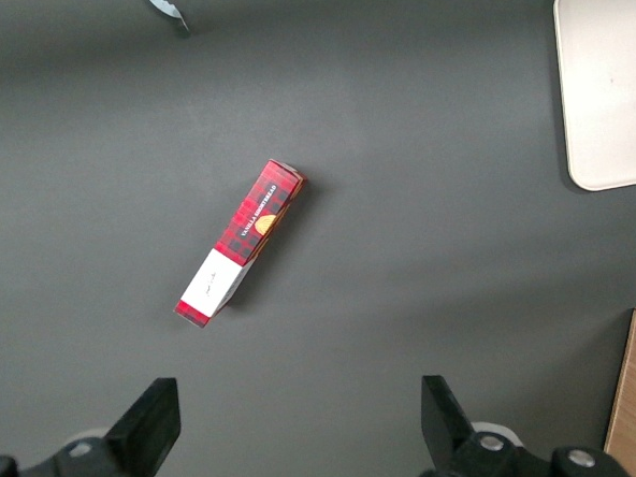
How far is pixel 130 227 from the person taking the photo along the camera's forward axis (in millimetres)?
570

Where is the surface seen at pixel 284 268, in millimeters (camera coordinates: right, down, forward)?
(-46, 40, 569)

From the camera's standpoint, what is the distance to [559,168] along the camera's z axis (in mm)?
536

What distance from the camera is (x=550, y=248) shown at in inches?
21.60

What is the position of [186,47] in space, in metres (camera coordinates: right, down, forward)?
(-0.167, -0.242, 0.534)

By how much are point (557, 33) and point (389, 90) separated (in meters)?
0.217

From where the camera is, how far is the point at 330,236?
560 mm

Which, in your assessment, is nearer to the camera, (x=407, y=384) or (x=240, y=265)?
(x=240, y=265)

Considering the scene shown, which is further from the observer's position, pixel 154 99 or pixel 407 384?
pixel 407 384

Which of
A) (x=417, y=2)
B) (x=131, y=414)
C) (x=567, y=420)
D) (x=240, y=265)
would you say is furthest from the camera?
(x=567, y=420)

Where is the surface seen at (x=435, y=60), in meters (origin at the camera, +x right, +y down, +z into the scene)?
(0.149, -0.224, 0.524)

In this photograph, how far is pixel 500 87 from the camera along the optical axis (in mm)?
526

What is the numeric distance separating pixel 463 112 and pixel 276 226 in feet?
0.926

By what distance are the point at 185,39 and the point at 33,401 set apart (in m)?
0.556

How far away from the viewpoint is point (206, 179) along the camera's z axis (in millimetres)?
557

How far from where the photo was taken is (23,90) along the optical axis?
551 mm

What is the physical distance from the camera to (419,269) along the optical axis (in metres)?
0.561

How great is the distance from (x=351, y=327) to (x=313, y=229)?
0.481 feet

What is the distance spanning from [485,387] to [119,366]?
1.717 ft

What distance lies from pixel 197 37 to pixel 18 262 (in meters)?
0.393

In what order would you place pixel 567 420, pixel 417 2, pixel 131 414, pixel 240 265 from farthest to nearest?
pixel 567 420, pixel 417 2, pixel 240 265, pixel 131 414

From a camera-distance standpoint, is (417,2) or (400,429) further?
(400,429)

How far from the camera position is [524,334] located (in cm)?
56.6
